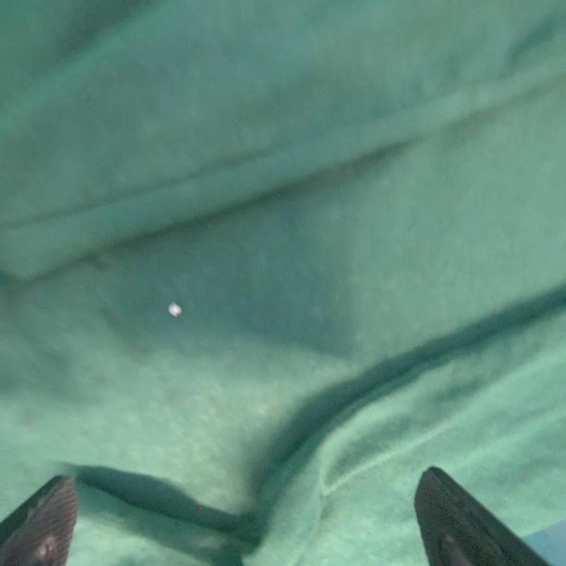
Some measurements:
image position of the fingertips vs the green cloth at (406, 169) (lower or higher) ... Lower.
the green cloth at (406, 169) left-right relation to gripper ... Right.
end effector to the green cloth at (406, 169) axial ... 5.3 cm.
